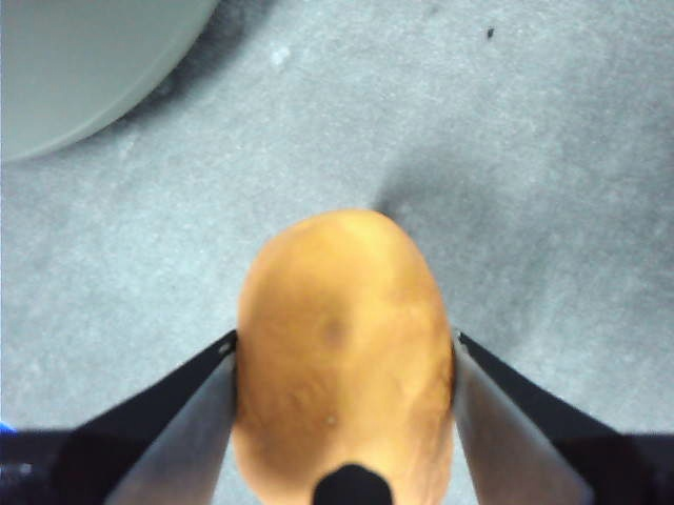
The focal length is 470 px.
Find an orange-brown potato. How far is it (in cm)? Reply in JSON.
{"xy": [344, 346], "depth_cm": 10.1}
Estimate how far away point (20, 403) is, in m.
0.238
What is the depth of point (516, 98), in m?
0.192
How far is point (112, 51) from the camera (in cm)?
16.4
